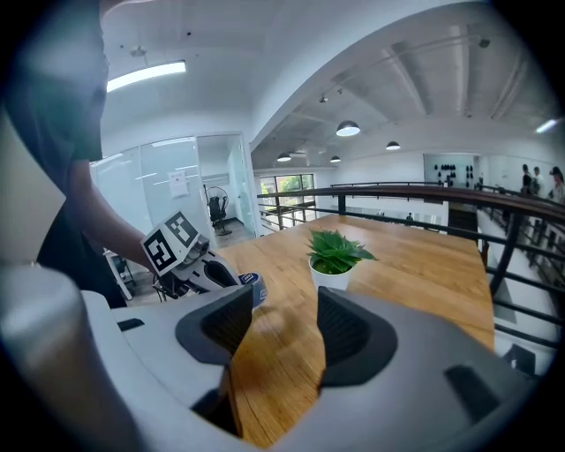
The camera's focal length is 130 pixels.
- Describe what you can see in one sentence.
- My gripper's jaws point towards a small green plant in a white pot on a tabletop, with a person's arm and a device bearing black-and-white square markers on the left, and a railing and a large white-walled interior beyond.
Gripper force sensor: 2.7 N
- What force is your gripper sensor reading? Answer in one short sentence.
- My gripper force sensor reads 2.7 N.
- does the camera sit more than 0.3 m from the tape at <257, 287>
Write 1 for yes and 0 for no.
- 0
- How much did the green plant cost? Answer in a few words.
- Can't tell from the photo.
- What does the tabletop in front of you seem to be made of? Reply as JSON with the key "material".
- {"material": "wood"}
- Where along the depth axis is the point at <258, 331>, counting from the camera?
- Somewhere near 0.24 m.
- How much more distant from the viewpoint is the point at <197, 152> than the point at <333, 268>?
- By about 1.83 m.
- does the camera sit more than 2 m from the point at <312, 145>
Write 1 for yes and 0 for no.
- 1
